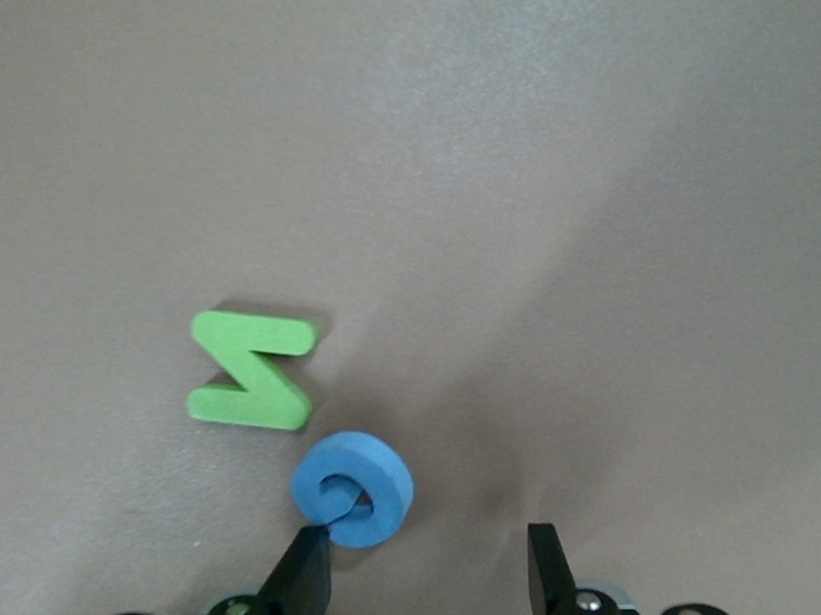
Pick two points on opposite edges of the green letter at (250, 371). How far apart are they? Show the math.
True size: about 3.0 cm
Edge pixels: (245, 425), (257, 315)
Size in pixels = sqrt((257 - 245)^2 + (425 - 315)^2) = 111 px
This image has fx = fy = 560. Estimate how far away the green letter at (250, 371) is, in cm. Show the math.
Distance = focal length * true size / size in pixels = 560 * 3.0 / 111 = 15.1 cm
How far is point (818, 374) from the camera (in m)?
0.16
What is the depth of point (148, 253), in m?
0.15
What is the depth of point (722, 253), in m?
0.16
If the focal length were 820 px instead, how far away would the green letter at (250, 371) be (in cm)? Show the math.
Distance = focal length * true size / size in pixels = 820 * 3.0 / 111 = 22.2 cm
